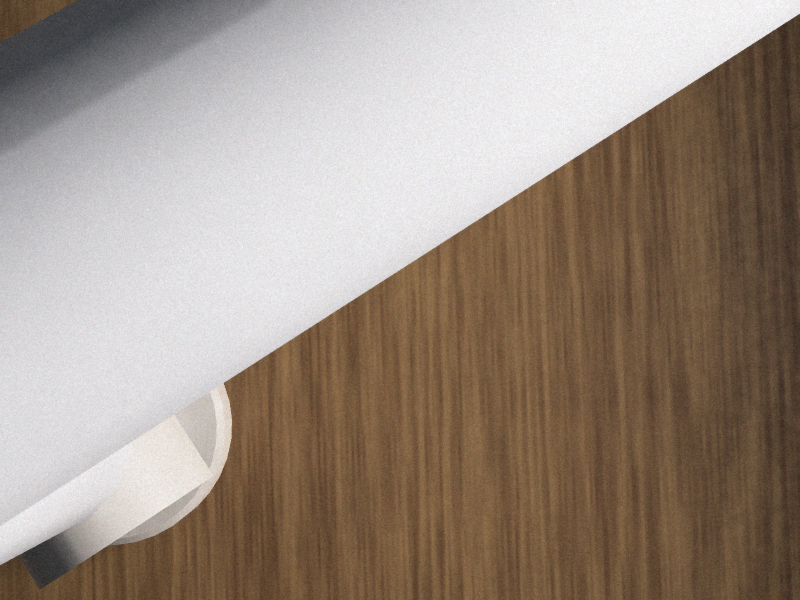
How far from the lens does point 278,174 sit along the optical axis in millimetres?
187

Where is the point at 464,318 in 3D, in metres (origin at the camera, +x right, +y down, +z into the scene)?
(0.040, 0.011, 0.666)

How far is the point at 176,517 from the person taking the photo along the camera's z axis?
0.627m

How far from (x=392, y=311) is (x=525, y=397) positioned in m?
0.097

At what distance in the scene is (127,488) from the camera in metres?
0.513

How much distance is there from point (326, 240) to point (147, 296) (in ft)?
0.111

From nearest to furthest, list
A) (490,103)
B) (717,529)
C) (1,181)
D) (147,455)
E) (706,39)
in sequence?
(1,181)
(490,103)
(706,39)
(147,455)
(717,529)

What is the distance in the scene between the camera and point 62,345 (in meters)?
0.180

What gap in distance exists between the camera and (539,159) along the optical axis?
0.219 m

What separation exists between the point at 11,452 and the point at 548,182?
0.518 metres

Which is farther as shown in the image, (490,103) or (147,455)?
(147,455)

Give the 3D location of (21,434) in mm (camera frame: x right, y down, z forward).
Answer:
(-65, 23, 185)

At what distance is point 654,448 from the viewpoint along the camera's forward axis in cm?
66.3

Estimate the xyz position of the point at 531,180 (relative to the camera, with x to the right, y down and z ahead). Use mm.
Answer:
(28, -25, 227)

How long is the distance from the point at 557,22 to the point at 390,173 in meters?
0.042

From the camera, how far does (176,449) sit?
0.539 meters

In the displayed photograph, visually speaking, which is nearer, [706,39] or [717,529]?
[706,39]

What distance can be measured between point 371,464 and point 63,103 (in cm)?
50.0

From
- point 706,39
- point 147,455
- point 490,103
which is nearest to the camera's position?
point 490,103

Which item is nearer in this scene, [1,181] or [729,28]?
[1,181]

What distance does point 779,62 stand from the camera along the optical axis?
26.50 inches

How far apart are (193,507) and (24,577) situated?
0.400 ft

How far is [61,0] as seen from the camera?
2.212 feet
